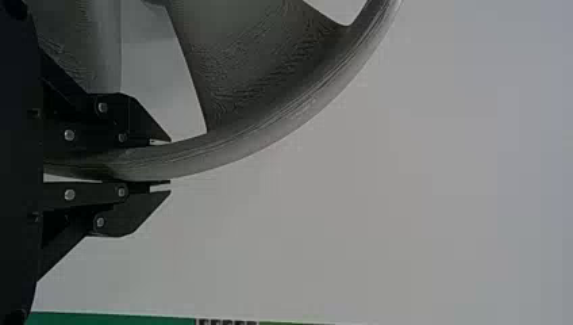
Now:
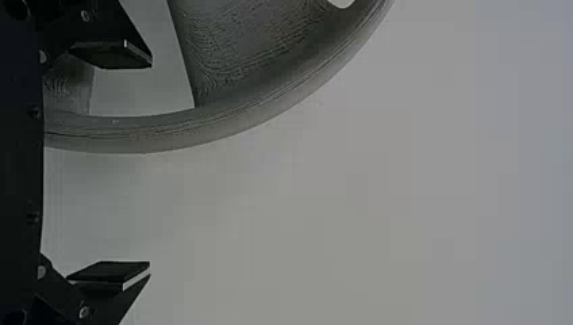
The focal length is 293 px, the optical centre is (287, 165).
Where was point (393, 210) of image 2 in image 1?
[358, 225]
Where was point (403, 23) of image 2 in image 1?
[372, 73]
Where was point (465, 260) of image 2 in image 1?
[416, 270]
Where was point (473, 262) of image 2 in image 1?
[422, 271]
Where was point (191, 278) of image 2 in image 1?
[187, 272]
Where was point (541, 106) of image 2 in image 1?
[482, 145]
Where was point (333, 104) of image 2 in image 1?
[311, 136]
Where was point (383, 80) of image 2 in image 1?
[353, 118]
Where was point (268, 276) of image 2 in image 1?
[251, 275]
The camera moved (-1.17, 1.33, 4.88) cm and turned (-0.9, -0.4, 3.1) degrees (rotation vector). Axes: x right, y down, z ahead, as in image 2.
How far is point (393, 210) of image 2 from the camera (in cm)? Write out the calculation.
In image 1: (358, 225)
Lens distortion: small
Without the rotation = (358, 225) rotated by (0.9, 0.4, -3.1) degrees = (363, 216)
Shift in x = 363 - 393 = -30 px
Pixels from centre = 363 - 287 = 76 px
Depth = (focal length × move right - pixels from centre × move ahead) / shift = (293 × (-1.17) - 76 × 4.88) / (-30) = (-342.81 - 370.88) / (-30) = -713.69 / (-30) = 23.8 cm
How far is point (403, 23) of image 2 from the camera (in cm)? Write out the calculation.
In image 1: (372, 73)
Lens distortion: small
Without the rotation = (372, 73) rotated by (0.9, 0.4, -3.1) degrees = (369, 63)
Shift in y = 63 - 23 = 40 px
Pixels from centre = 63 - 165 = -102 px
Depth = (focal length × move down - pixels from centre × move ahead) / shift = (293 × 1.33 - (-102) × 4.88) / 40 = (389.69 - (-497.76)) / 40 = 887.45 / 40 = 22.2 cm
